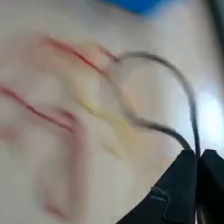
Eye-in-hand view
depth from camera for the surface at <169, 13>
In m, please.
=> 0.424
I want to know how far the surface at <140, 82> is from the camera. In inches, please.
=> 13.2
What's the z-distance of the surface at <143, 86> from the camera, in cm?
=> 33.4
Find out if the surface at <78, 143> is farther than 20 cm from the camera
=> yes
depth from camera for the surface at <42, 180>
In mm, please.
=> 240
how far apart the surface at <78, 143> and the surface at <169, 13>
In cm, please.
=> 25.7
